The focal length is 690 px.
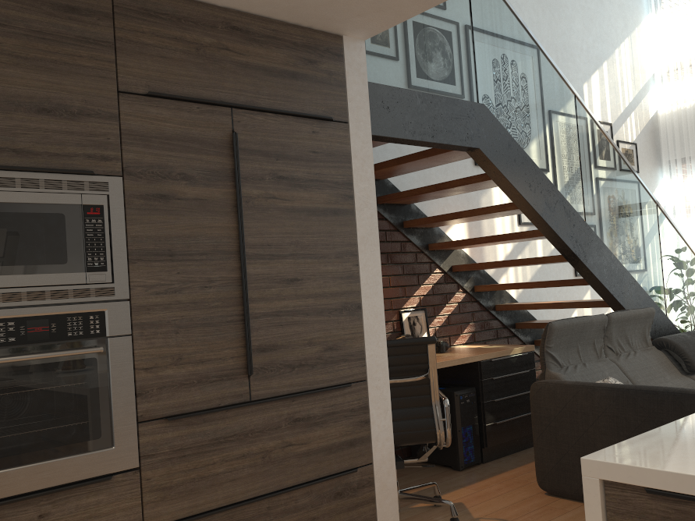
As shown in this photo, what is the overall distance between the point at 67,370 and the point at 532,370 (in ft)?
10.4

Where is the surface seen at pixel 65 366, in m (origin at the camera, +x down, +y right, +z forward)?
(0.63, -1.65, 4.10)

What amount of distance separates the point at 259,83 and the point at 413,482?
277 centimetres

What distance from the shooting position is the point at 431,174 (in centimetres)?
542

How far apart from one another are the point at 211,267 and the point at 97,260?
43 cm

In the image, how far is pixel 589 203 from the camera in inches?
186

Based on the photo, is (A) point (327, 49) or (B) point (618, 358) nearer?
(A) point (327, 49)

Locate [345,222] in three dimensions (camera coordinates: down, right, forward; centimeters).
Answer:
(-17, -1, 305)

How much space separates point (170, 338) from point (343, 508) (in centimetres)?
107

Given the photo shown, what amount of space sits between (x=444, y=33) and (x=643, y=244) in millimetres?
2405

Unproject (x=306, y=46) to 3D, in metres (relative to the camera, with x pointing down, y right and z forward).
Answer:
(-0.92, -0.18, 2.99)

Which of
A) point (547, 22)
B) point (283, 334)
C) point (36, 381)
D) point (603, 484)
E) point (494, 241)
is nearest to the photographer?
point (603, 484)

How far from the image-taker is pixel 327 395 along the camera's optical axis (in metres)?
2.91

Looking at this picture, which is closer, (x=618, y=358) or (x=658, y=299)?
(x=618, y=358)

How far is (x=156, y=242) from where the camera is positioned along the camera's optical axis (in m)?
2.48

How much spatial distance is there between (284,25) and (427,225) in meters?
2.48

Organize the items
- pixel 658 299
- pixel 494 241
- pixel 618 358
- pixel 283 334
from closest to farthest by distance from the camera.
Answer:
pixel 283 334, pixel 618 358, pixel 494 241, pixel 658 299

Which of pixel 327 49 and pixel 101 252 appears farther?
pixel 327 49

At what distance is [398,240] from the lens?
5144mm

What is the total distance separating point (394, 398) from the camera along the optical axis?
3539 mm

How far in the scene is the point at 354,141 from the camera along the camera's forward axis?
312 centimetres

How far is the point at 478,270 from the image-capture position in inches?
222

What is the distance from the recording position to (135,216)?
244cm
